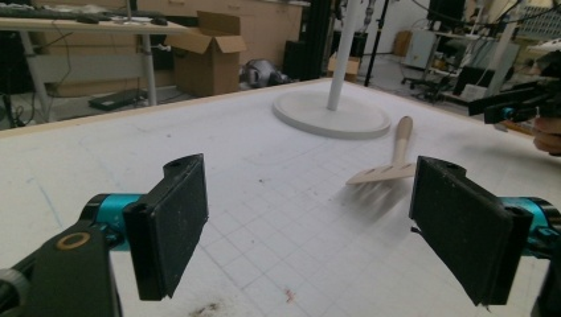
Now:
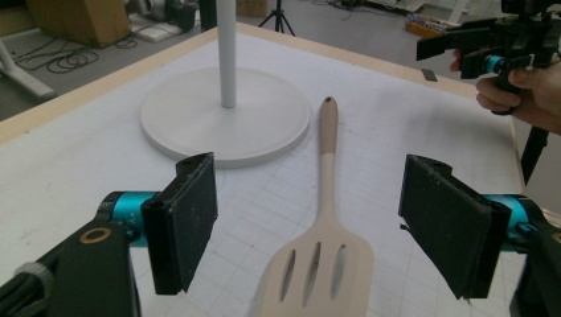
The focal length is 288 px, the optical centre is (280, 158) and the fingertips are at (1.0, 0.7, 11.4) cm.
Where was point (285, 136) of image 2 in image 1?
[370, 128]
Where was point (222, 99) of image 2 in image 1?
[328, 104]
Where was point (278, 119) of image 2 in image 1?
[366, 120]
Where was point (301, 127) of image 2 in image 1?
[382, 126]
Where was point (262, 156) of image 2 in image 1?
[353, 133]
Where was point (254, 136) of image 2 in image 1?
[348, 124]
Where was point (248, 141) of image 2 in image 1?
[344, 125]
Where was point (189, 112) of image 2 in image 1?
[305, 108]
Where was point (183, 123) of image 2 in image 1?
[300, 111]
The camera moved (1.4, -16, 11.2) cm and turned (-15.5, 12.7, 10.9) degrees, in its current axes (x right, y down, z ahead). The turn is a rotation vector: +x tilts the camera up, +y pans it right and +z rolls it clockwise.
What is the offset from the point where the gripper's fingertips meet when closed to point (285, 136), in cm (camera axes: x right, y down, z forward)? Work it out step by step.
Same point in image 1: (370, 128)
Lens distortion: small
With the camera's turn undone = (370, 128) rotated by (15.5, -12.7, -10.9) degrees = (292, 37)
Disparity in y = 37 − 136 = -99 px
Pixels from centre = 37 − 158 = -121 px
Depth = (focal length × move down − pixels from centre × move ahead) / disparity = (288 × (-16) − (-121) × 11.2) / (-99) = (-4608 − (-1355.2)) / (-99) = -3252.8 / (-99) = 32.9 cm
Right of the camera = (x − centre x) × depth / focal length = (285 − 280) × 32.9 / 288 = 0.6 cm
Down from the camera = (y − centre y) × depth / focal length = (136 − 158) × 32.9 / 288 = -2.5 cm
Offset = (right, down, depth) − fingertips = (0.6, -2.5, 32.9) − (1.0, 0.7, 11.4) = (-0.4, -3.2, 21.5) cm
Is that point where the fingertips would close? no
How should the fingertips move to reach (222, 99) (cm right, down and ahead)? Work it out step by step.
Same point in image 1: (328, 104)
Lens distortion: small
With the camera's turn undone = (328, 104) rotated by (15.5, -12.7, -10.9) degrees = (245, 15)
Disparity in y = 15 − 99 = -84 px
Pixels from centre = 15 − 158 = -143 px
Depth = (focal length × move down − pixels from centre × move ahead) / disparity = (288 × (-16) − (-143) × 11.2) / (-84) = (-4608 − (-1601.6)) / (-84) = -3006.4 / (-84) = 35.8 cm
Right of the camera = (x − centre x) × depth / focal length = (222 − 280) × 35.8 / 288 = -7.2 cm
Down from the camera = (y − centre y) × depth / focal length = (99 − 158) × 35.8 / 288 = -7.3 cm
Offset = (right, down, depth) − fingertips = (-7.2, -7.3, 35.8) − (1.0, 0.7, 11.4) = (-8.2, -8.0, 24.4) cm
Is that point where the fingertips would close? no
